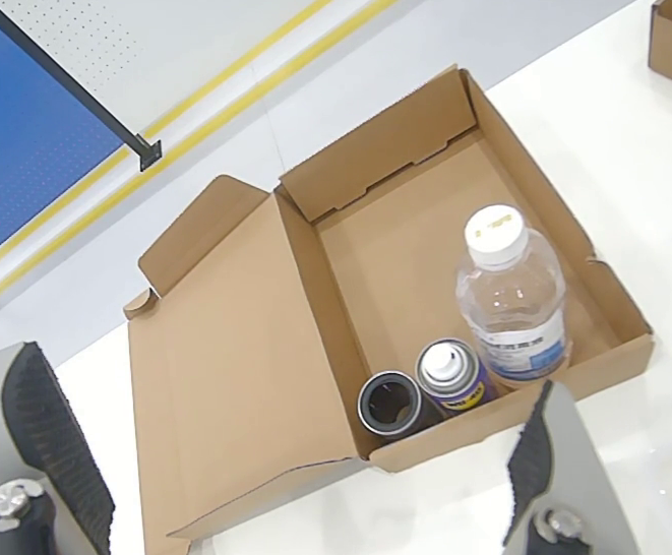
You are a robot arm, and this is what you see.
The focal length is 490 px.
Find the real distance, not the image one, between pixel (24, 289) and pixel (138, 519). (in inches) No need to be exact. I get 98 in.
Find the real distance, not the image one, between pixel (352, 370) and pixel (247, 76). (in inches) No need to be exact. I get 88 in.
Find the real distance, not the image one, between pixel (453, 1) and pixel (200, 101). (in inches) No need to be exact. I get 47 in.
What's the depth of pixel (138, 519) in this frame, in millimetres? 498 mm, roughly.
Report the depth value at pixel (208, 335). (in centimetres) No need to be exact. 52 cm or so.
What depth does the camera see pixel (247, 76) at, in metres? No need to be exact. I'd say 2.39 m.
